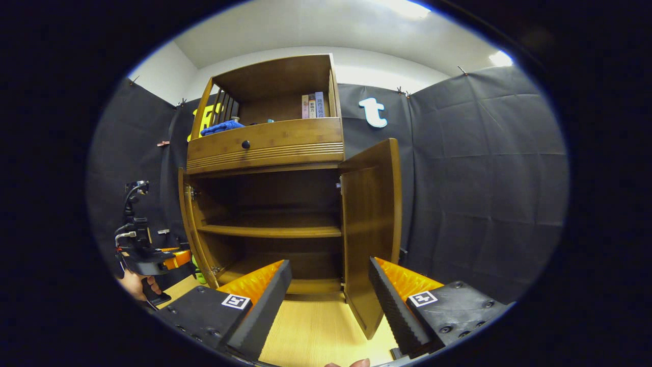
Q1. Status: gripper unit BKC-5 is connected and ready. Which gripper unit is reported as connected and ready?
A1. BKC-5

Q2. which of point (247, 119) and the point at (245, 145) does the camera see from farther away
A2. point (247, 119)

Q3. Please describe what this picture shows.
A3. A wide-angle view shows a wooden cabinet with its doors open, standing in front of dark curtains, with the two jaws of a gripper in the foreground.

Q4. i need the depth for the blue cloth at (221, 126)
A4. 47.5 cm

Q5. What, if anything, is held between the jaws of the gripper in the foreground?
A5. The gripper in the foreground is not holding anything.

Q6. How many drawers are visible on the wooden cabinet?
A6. One drawer is visible on the cabinet.

